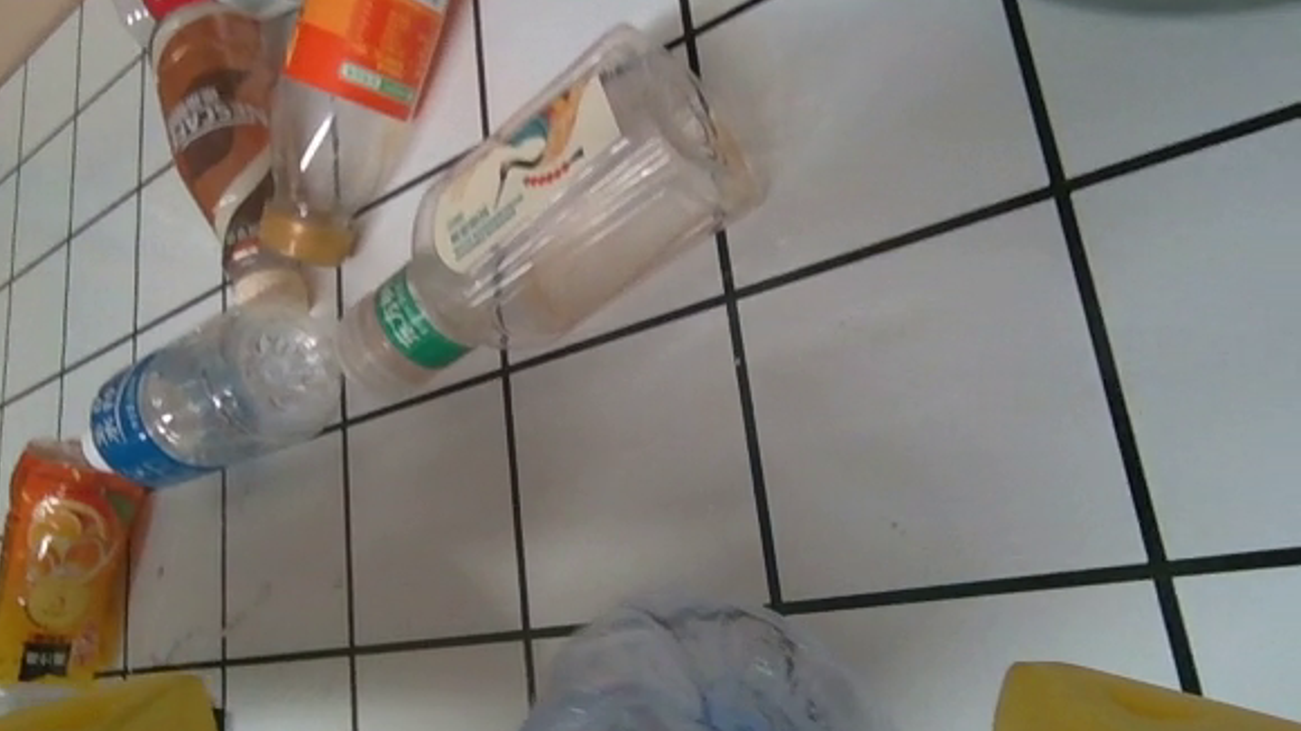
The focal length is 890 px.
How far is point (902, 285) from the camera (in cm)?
25.6
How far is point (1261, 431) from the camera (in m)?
0.200
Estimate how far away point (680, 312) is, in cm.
30.2
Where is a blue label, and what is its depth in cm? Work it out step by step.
Location: (122, 436)
Edge pixels: (112, 380), (166, 486)
Apparent size = √((166 − 112)² + (486 − 380)²) = 119 px
Real size ≈ 5.6 cm
Distance from the camera = focal length × real size ÷ apparent size = 890 × 5.6 ÷ 119 = 41.9 cm
